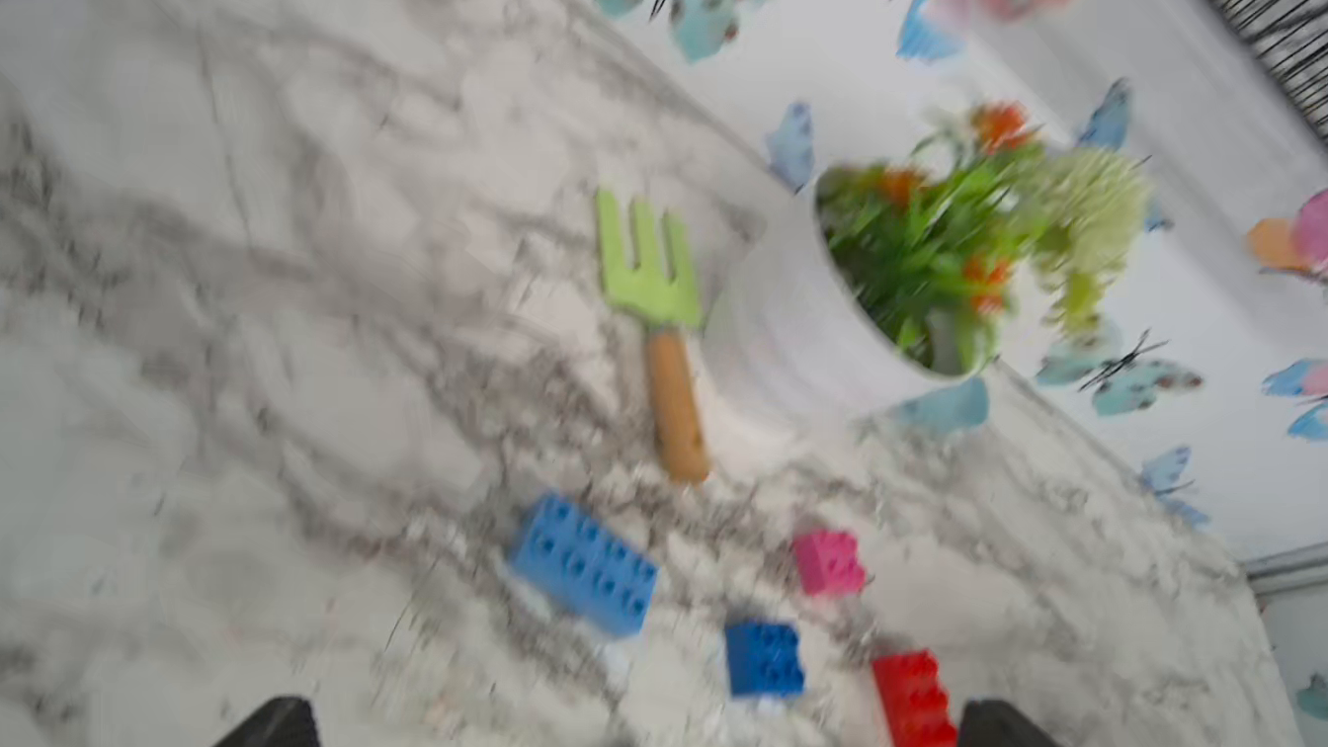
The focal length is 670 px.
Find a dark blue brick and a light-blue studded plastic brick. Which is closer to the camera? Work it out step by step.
Dark blue brick: at (764, 647), depth ≈ 32.3 cm
Light-blue studded plastic brick: at (566, 556), depth ≈ 29.0 cm
Comparison: 29.0 < 32.3
Closer: light-blue studded plastic brick
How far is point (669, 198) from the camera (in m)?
0.483
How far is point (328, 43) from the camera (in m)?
0.374
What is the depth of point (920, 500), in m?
0.485
